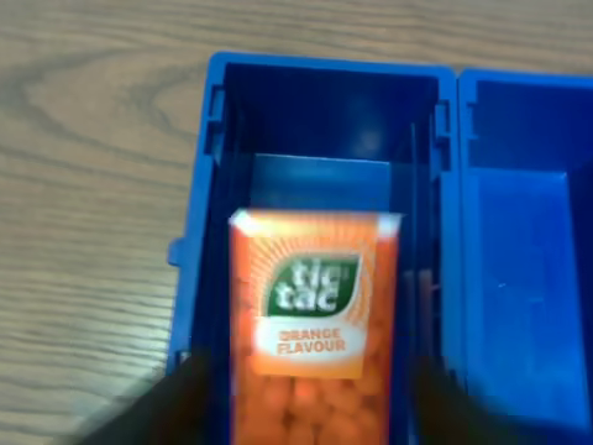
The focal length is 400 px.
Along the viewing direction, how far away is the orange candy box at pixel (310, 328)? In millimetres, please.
83 millimetres.

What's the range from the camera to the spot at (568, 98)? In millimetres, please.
163 millimetres.

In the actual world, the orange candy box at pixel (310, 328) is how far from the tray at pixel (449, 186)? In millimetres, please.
89 millimetres.

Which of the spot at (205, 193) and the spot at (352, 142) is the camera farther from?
The spot at (352, 142).

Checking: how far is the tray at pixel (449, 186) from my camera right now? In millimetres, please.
146 millimetres.

